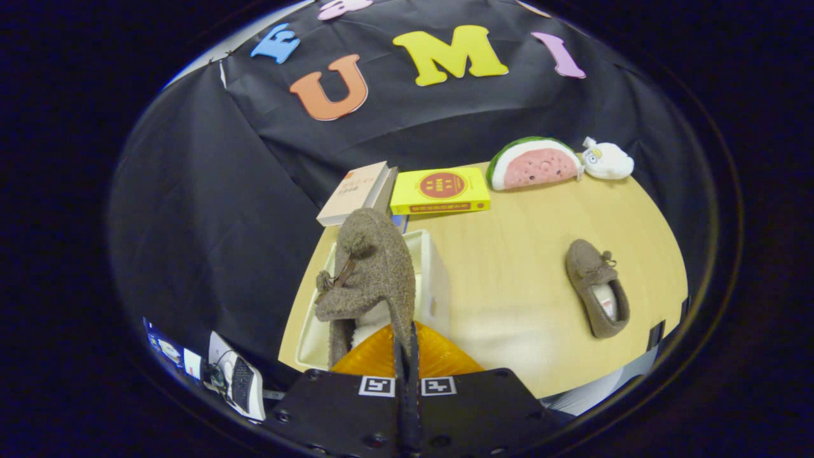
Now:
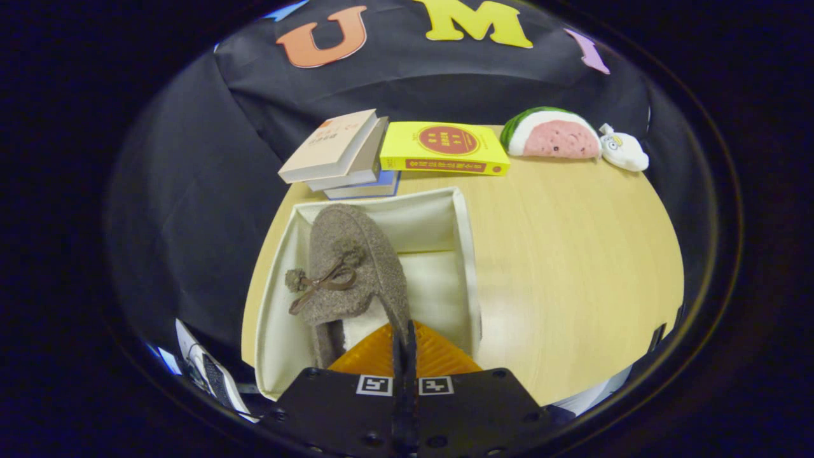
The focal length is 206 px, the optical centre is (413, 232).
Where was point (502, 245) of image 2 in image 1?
[481, 264]
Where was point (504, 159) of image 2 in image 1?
[486, 196]
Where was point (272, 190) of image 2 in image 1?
[309, 230]
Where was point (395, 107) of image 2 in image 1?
[403, 154]
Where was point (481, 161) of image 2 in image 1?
[466, 201]
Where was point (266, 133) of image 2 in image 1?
[299, 180]
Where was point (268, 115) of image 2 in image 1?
[297, 164]
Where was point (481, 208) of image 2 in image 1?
[467, 238]
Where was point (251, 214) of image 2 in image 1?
[291, 249]
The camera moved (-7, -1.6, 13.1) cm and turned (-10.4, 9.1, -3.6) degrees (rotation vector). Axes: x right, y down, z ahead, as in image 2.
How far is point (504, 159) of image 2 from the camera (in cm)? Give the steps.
In image 1: (486, 196)
Lens distortion: too large to triangulate
Depth by eye ≈ 37.1 cm
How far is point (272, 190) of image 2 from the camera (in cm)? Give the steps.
In image 1: (309, 230)
Lens distortion: too large to triangulate
Depth by eye ≈ 72.9 cm
